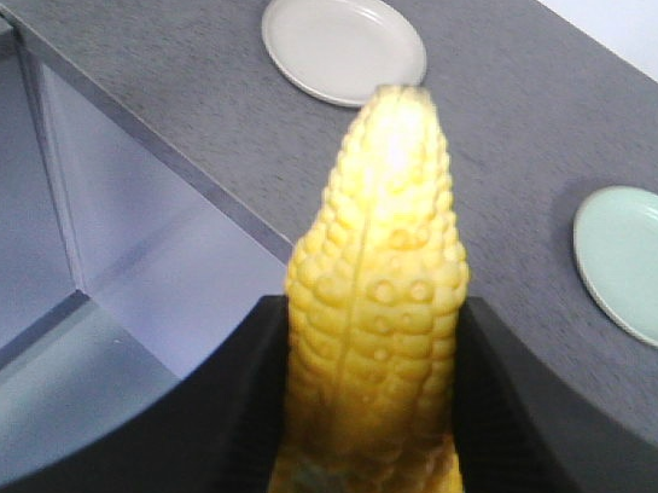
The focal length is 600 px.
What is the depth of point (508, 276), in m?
0.616
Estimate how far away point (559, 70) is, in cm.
83.0
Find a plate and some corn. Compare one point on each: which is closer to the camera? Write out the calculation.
Plate: pixel (335, 40), depth ≈ 72.2 cm
Corn: pixel (378, 270), depth ≈ 10.0 cm
Compare the depths: 10.0 < 72.2
Closer to the camera: corn
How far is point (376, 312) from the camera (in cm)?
10.0
